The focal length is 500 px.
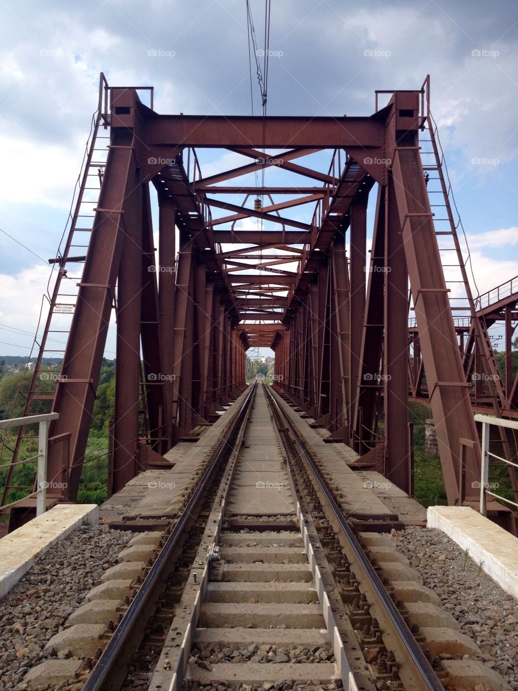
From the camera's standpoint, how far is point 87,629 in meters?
2.97

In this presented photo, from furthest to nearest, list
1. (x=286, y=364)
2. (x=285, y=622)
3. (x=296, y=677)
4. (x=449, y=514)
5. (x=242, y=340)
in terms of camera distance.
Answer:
(x=242, y=340) > (x=286, y=364) > (x=449, y=514) > (x=285, y=622) > (x=296, y=677)

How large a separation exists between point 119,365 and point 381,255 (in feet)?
17.3

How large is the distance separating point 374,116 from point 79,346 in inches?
266

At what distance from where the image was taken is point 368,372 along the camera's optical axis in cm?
1011

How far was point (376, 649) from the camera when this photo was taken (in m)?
2.89

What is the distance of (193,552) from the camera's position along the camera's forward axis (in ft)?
14.5

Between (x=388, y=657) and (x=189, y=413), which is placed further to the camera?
(x=189, y=413)

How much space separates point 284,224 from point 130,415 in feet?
33.0

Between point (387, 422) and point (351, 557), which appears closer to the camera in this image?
point (351, 557)

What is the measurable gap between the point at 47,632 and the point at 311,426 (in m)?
13.0

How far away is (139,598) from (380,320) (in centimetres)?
758

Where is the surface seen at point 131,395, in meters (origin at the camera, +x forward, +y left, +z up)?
(8.68, 2.23, -0.88)

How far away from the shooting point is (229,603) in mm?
3555

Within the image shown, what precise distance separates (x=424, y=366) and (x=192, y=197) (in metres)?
7.93

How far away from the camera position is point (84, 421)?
6.54m

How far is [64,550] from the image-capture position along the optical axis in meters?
4.23

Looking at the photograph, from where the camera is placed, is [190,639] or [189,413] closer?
[190,639]

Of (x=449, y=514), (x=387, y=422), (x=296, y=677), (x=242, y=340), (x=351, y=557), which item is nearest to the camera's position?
(x=296, y=677)

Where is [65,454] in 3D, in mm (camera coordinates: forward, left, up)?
(5742, 2237, -1257)

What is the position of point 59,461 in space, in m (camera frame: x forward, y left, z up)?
(6.00, 2.41, -1.40)

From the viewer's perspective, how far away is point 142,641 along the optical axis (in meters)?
2.94

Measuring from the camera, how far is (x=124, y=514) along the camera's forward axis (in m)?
5.47
